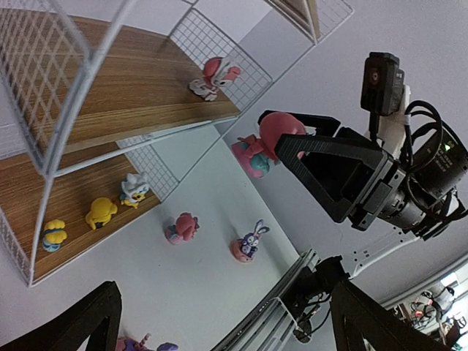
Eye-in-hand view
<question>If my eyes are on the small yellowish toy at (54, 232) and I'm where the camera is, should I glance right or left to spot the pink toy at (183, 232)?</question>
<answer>right</answer>
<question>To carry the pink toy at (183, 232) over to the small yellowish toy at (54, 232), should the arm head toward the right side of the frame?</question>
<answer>no</answer>
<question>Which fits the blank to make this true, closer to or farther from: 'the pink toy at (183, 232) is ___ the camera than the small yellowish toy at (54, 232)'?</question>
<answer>farther from</answer>
